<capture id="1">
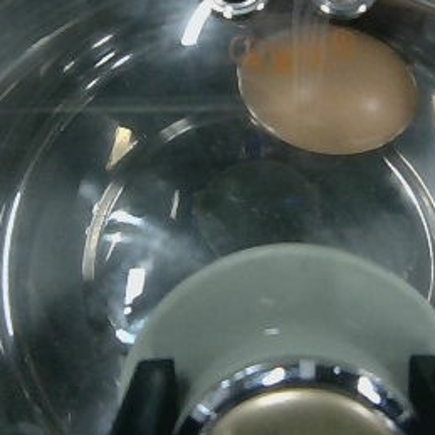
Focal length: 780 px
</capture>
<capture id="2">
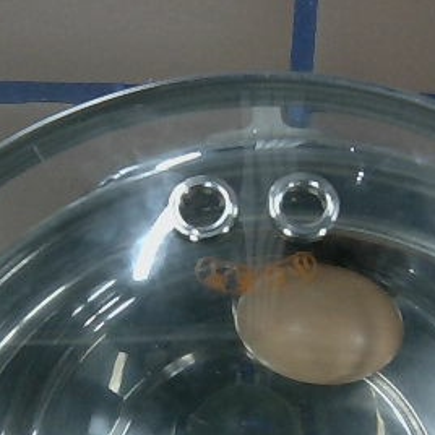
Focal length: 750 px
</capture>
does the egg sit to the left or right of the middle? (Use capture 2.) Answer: right
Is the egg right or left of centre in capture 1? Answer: right
